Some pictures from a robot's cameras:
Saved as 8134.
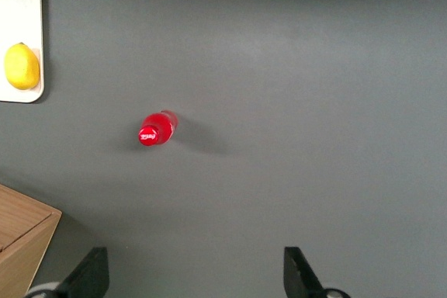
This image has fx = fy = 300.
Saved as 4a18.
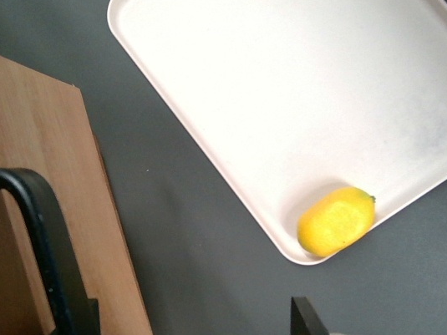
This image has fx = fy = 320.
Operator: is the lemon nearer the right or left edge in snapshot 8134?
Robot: left
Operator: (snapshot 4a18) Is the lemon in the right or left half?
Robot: right
